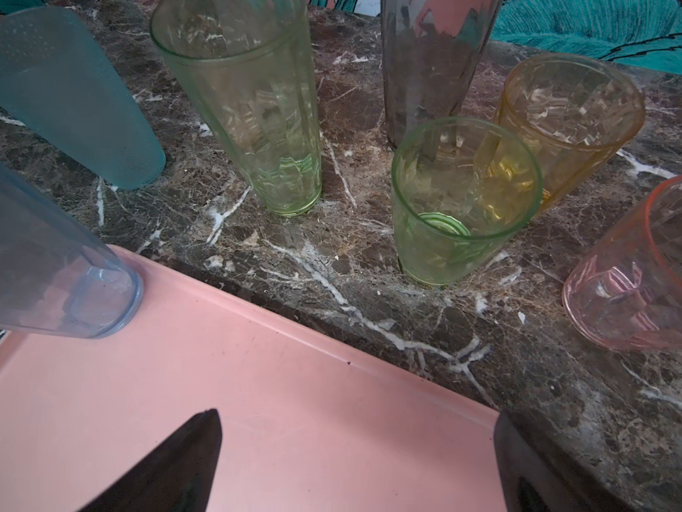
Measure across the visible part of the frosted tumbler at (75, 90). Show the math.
Physical size ≈ 7.4 cm
Opposite edges: (41, 135), (104, 54)
Size in pixels = sqrt((104 - 41)^2 + (135 - 54)^2) = 103 px
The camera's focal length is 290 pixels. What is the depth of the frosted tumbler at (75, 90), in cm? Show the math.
Depth = focal length * physical size / size in pixels = 290 * 7.4 / 103 = 20.8 cm
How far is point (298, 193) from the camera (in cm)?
24.3
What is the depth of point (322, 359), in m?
0.212
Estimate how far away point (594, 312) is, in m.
0.190
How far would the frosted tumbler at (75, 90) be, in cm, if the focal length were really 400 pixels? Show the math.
Depth = focal length * physical size / size in pixels = 400 * 7.4 / 103 = 28.7 cm
